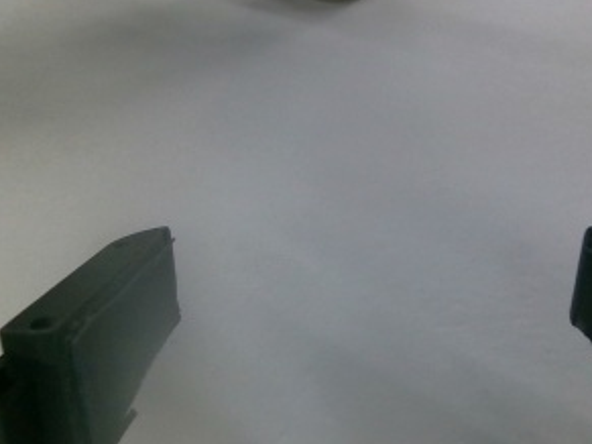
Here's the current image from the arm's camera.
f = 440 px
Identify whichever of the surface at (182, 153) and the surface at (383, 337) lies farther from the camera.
the surface at (182, 153)
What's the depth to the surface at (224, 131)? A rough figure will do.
8 in
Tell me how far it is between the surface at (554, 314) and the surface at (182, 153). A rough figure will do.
6 in
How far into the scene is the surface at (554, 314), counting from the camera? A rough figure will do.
5 in
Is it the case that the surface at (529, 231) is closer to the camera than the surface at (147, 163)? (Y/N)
Y
